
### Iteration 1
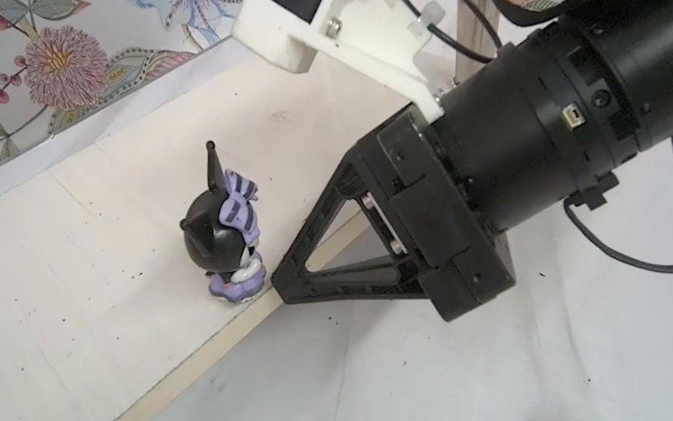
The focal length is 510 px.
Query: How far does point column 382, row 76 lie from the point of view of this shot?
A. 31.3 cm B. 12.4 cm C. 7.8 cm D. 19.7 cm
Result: D
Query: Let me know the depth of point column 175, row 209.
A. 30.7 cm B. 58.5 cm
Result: A

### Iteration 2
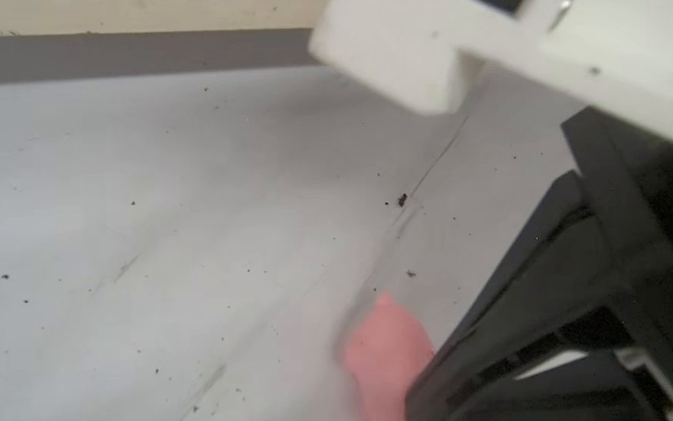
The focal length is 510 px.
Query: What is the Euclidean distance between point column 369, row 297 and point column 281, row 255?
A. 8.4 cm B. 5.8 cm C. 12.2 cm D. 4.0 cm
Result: D
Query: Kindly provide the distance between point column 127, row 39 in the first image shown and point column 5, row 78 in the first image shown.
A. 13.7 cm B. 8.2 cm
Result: A
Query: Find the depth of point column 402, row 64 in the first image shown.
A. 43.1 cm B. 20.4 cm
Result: B
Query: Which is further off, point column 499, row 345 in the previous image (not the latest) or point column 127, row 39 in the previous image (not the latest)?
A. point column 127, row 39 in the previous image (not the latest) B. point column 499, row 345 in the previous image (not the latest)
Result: A
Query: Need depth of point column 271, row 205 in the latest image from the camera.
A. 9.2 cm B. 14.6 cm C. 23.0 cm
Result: C
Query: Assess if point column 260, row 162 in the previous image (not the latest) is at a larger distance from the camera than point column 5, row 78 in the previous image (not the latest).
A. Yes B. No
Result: B
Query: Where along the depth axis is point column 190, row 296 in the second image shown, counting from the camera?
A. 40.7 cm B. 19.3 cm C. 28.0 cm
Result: B
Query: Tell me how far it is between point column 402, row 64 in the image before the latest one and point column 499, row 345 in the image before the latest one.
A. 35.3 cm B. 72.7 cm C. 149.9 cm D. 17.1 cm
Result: D
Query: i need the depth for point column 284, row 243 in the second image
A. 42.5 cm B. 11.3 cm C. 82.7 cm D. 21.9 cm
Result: D
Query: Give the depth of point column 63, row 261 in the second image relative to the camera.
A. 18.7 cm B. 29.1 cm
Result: A
